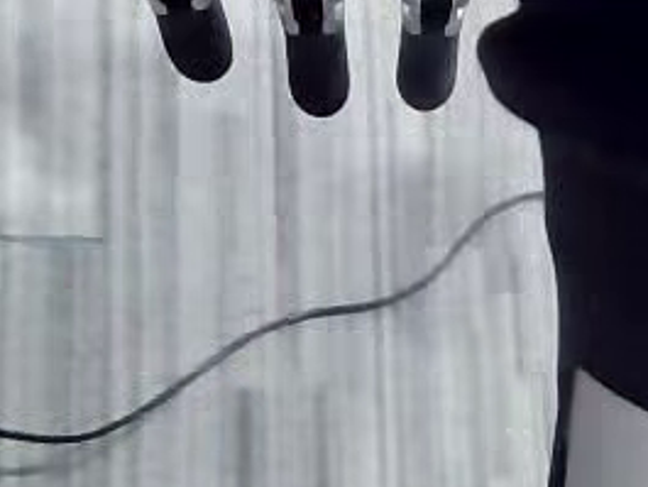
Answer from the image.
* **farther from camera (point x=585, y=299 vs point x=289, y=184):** point x=289, y=184
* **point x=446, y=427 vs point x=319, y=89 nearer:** point x=319, y=89
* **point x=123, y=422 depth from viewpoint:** 60.6 centimetres
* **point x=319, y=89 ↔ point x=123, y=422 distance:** 46.8 centimetres
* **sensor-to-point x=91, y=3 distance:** 61.1 centimetres
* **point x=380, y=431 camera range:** 68.8 centimetres
